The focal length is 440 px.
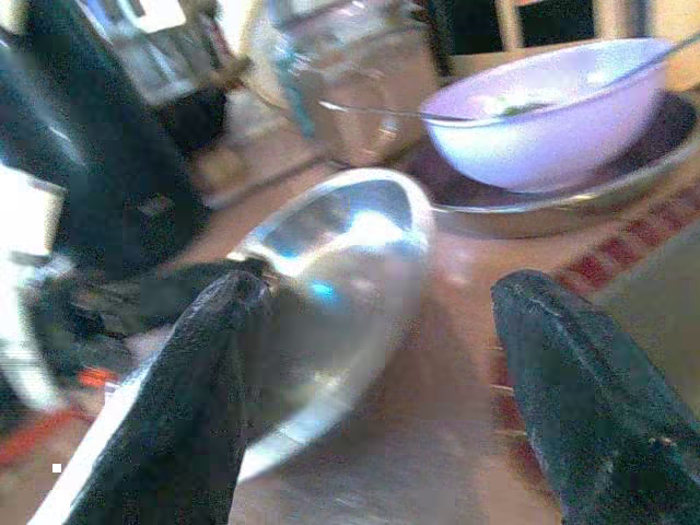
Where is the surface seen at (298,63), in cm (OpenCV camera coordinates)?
(-4.9, -18.4, 41.4)

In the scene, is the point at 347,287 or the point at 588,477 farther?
the point at 347,287

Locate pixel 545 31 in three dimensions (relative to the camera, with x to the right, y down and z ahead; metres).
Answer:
(0.148, -0.172, 0.330)

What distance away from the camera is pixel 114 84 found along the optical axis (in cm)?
38.2

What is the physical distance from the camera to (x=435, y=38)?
0.45 metres

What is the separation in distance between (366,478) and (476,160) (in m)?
0.18

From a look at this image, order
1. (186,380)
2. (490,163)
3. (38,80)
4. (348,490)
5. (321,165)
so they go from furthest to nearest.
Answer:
(321,165), (38,80), (490,163), (348,490), (186,380)

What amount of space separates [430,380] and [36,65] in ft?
1.26

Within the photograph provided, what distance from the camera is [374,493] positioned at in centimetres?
15.3

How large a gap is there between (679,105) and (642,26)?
74mm

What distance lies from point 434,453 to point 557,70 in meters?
0.28

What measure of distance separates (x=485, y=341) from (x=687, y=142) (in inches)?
5.52

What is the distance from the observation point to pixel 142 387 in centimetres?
6.1

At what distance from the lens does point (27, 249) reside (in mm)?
195

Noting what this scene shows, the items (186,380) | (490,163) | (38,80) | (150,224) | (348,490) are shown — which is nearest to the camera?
(186,380)

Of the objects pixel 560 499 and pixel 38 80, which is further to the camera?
pixel 38 80

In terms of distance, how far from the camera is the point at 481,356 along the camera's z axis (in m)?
0.19

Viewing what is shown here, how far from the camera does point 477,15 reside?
1.258 feet

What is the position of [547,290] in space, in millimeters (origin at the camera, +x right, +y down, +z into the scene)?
(37, 6, 81)

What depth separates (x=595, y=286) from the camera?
21.0 centimetres

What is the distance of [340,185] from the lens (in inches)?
10.01

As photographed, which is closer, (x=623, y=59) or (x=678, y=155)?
(x=678, y=155)

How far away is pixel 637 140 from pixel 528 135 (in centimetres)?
6.7
